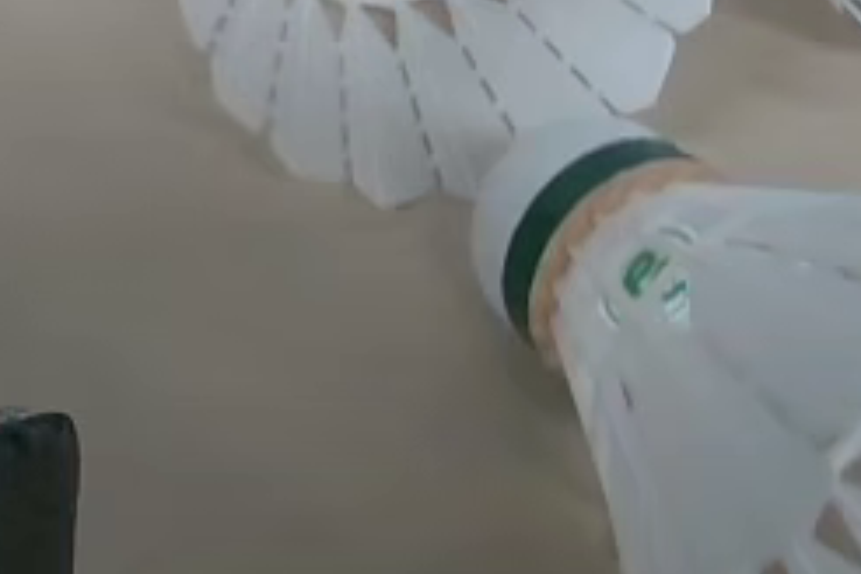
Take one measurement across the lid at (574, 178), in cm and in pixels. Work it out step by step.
Real size ≈ 2.5 cm
Edge pixels: (479, 284), (627, 120)
Apparent size = √((627 - 479)² + (284 - 120)²) = 221 px
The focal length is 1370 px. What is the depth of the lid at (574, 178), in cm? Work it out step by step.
Depth = focal length × real size / apparent size = 1370 × 2.5 / 221 = 15.5 cm
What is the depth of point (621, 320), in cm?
13.0
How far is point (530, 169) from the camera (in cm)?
15.1
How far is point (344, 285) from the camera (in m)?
0.162
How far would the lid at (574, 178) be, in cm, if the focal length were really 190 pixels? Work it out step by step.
Depth = focal length × real size / apparent size = 190 × 2.5 / 221 = 2.1 cm
